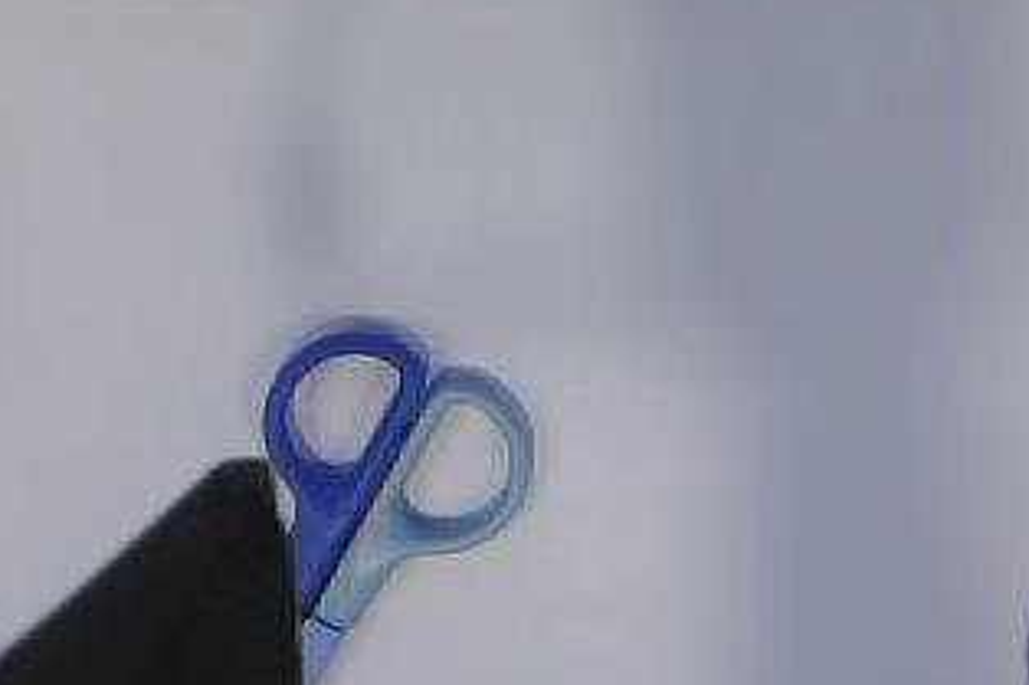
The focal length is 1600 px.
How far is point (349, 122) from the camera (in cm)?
31.4
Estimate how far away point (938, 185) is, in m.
0.317
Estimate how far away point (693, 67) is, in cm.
31.5
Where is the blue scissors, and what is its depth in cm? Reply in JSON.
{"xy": [358, 526], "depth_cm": 31.5}
